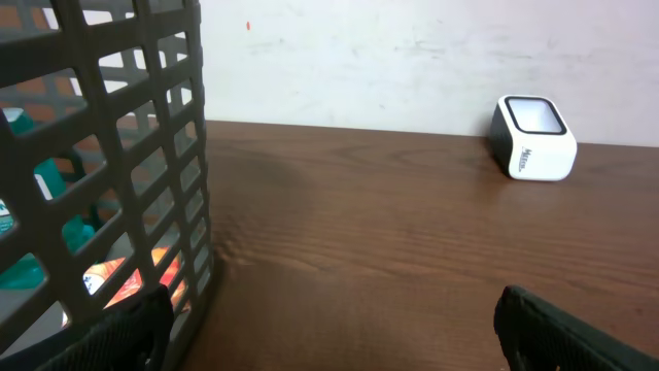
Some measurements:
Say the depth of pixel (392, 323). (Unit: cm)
27.7
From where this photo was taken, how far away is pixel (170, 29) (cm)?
15.6
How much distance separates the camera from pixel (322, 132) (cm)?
60.2
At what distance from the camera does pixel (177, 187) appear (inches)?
7.4
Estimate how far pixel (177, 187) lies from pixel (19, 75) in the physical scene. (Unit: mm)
103
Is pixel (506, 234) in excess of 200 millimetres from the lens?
yes
